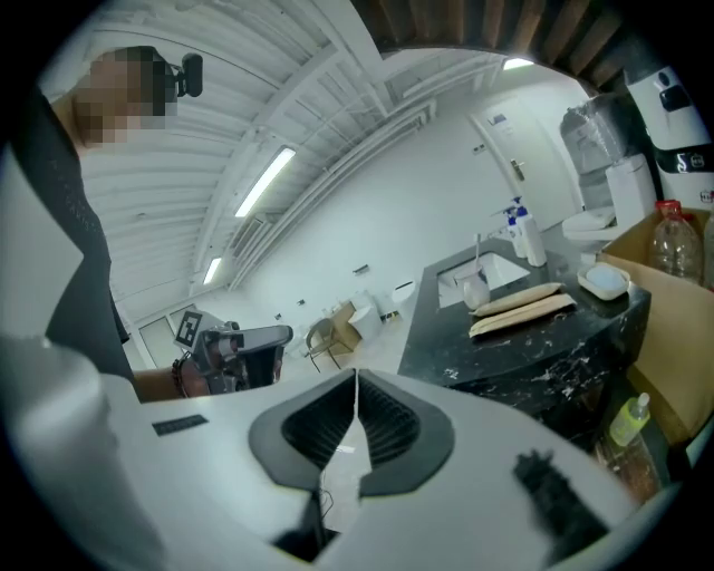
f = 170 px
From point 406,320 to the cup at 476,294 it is 210 cm.
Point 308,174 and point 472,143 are 256 cm apart.
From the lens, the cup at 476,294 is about 33 cm away.
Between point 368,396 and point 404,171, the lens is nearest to point 368,396.
